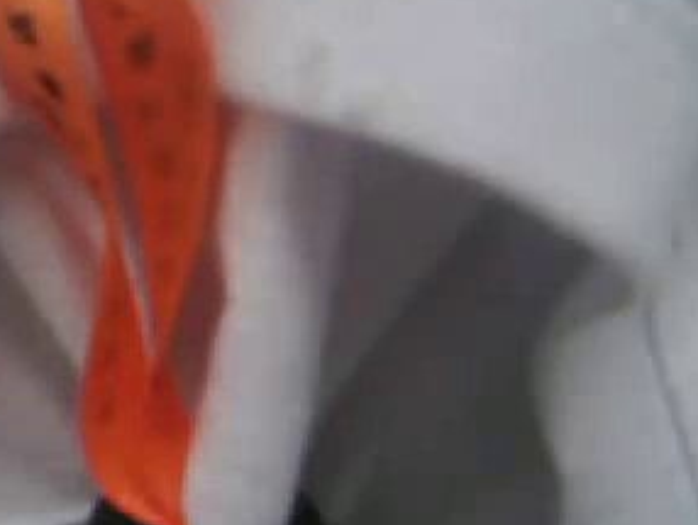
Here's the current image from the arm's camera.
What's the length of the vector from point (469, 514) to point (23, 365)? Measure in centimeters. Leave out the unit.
4.9
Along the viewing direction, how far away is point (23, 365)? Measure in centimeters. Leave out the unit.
11.2
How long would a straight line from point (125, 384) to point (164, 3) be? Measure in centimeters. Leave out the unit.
3.2
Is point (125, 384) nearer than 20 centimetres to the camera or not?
Yep
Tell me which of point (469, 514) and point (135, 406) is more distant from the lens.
point (469, 514)
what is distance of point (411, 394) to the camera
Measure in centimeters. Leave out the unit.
12.2
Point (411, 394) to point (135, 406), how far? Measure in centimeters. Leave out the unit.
3.2
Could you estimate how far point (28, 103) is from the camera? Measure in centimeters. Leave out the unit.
9.9
